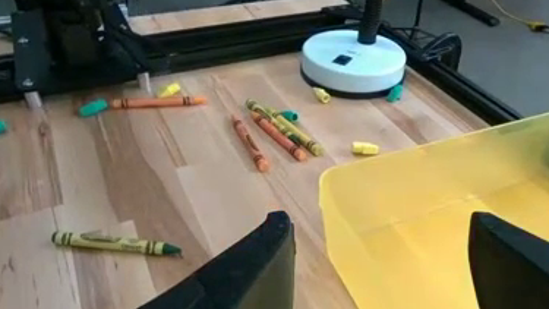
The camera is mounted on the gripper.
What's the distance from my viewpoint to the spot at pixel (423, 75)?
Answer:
About 57 cm from the camera.
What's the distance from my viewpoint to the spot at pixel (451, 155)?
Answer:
About 36 cm from the camera.
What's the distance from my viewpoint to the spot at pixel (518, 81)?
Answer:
About 230 cm from the camera.
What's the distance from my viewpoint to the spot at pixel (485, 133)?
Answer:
About 36 cm from the camera.
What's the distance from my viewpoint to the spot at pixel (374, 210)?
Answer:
About 36 cm from the camera.
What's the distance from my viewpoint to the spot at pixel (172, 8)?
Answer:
About 291 cm from the camera.
